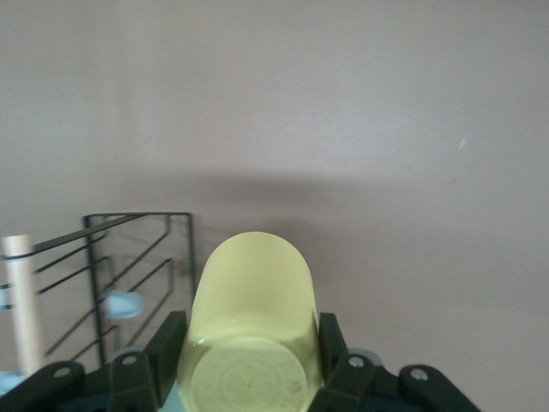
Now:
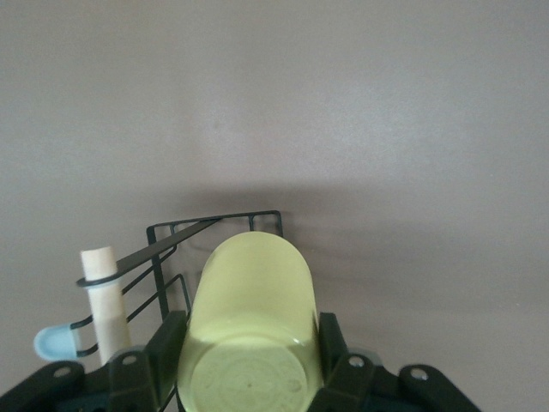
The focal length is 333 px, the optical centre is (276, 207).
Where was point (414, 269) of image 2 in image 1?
hidden
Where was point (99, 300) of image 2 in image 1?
[18, 269]
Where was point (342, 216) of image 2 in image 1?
[240, 222]
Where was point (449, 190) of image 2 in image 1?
[321, 211]
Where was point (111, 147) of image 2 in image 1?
[58, 147]
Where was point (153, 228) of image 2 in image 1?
[88, 217]
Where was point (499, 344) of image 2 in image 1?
[350, 331]
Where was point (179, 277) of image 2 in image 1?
[106, 258]
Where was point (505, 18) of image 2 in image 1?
[369, 86]
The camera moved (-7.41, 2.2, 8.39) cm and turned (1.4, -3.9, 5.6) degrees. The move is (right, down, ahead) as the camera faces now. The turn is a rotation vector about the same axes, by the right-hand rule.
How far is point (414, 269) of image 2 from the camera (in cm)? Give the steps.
In image 1: hidden, so can't triangulate
Estimated depth ~ 30.1 cm
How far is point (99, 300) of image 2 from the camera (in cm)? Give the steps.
In image 1: (18, 269)
Lens distortion: small
With the camera's turn undone = (18, 269) rotated by (-1.4, 3.9, -5.6) degrees = (58, 297)
Shift in x = 58 - 99 = -41 px
Pixels from centre = 58 - 276 = -218 px
Depth = (focal length * move right - pixels from centre * move ahead) / shift = (333 * (-7.41) - (-218) * 8.39) / (-41) = (-2467.53 - (-1829.02)) / (-41) = -638.51 / (-41) = 15.6 cm
